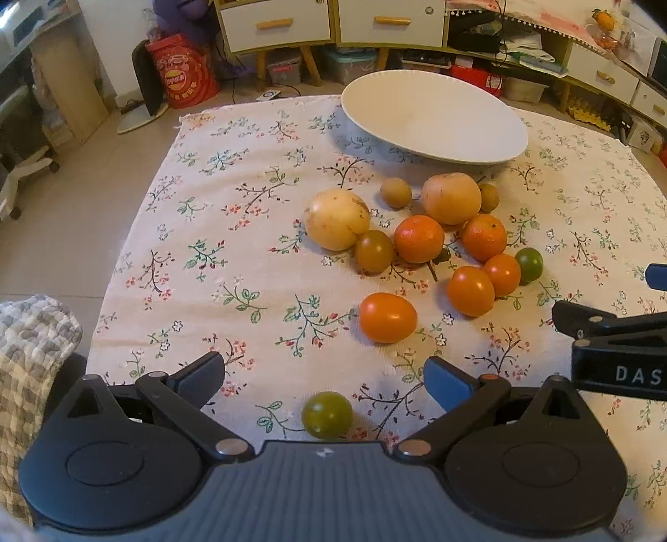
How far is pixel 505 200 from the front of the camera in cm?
25.9

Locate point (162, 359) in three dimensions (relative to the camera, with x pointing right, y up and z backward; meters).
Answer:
(-0.121, -0.055, -0.206)

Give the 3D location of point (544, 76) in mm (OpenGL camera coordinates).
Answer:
(890, 845, -792)

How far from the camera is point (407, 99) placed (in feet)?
1.085

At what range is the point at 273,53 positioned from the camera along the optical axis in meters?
0.914

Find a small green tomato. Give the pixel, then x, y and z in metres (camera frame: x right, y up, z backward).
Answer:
[327, 413], at (0.002, -0.071, -0.162)

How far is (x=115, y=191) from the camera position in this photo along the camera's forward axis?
0.854 m

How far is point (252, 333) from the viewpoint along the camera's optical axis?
214 millimetres

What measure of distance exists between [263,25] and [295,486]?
118.3cm

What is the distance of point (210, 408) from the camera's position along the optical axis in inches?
7.35

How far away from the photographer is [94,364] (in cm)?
20.3

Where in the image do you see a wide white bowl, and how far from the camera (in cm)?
(433, 119), 32.6 cm

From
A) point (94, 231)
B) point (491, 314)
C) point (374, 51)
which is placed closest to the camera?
point (491, 314)

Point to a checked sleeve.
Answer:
(29,346)

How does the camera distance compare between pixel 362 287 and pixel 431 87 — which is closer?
pixel 362 287

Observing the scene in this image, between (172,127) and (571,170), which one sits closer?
(571,170)

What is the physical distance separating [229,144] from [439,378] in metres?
0.331

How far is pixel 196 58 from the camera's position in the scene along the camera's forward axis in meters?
0.912

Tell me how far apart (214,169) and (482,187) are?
0.272 m

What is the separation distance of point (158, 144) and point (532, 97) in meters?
1.543

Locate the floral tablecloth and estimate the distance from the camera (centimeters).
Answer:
(234, 233), 26.0 centimeters
